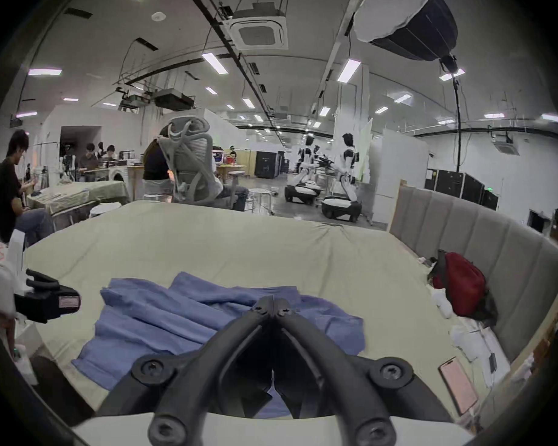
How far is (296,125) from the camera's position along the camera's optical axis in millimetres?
7182

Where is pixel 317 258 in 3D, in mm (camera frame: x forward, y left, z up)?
(643, -146, -137)

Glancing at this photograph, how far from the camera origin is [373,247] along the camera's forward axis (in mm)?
792

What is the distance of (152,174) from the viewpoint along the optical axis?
139.0 cm

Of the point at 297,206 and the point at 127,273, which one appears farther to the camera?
the point at 297,206

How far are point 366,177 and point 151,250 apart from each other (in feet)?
11.820

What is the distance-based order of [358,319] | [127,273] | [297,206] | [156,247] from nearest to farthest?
[358,319]
[127,273]
[156,247]
[297,206]

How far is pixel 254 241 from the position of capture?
73.3cm

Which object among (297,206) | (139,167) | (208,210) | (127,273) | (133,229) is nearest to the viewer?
(127,273)

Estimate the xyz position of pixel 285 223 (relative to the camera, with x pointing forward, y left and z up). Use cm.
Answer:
(101.1, -3.9, 0.0)

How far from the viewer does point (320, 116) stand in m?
6.472

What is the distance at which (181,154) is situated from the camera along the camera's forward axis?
1102mm

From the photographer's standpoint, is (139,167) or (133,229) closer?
(133,229)

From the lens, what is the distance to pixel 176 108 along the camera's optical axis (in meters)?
5.116

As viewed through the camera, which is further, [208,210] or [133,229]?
[208,210]

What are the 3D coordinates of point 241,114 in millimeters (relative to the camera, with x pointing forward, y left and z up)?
(6748, 1697, 4943)

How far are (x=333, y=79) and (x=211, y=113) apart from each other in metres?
4.857

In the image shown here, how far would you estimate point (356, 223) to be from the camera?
2.824m

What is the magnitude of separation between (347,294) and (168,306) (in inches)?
18.72

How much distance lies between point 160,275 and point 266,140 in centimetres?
774.1

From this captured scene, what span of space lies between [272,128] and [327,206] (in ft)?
18.760

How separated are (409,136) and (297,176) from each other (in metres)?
2.461

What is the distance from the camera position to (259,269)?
0.537 m
